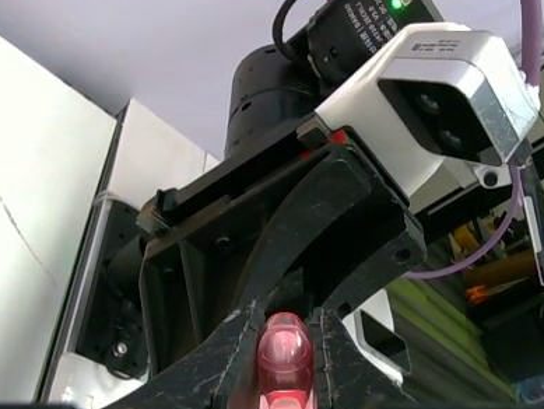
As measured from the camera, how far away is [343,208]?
7.94 inches

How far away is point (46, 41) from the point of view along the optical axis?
2.293 ft

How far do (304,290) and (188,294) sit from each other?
48 mm

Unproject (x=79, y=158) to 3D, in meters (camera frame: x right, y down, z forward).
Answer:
(-0.214, -0.049, 0.633)

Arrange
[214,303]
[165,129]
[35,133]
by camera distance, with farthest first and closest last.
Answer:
[165,129] > [35,133] > [214,303]

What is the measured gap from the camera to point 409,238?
0.21 metres

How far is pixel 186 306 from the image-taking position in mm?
215

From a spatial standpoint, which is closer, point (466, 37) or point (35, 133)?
point (466, 37)

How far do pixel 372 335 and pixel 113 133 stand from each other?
52.4 cm

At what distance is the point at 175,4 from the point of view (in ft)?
2.20

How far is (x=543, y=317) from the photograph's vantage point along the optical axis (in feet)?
12.51

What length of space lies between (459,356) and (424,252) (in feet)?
12.09

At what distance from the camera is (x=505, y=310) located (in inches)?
157.66

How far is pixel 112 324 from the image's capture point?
0.52 meters

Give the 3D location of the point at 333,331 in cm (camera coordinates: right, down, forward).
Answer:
(1.3, 2.8, 11.8)

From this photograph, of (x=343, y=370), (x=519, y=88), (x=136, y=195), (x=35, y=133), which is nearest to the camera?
(x=343, y=370)

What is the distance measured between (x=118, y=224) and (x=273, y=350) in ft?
1.66

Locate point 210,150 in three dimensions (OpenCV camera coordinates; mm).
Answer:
(-89, -77, 823)

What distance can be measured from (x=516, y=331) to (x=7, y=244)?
4075mm

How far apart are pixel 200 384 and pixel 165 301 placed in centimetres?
13.7

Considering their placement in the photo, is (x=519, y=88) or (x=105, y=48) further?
(x=105, y=48)

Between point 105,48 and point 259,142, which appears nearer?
point 259,142

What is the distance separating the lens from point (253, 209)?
0.689 ft
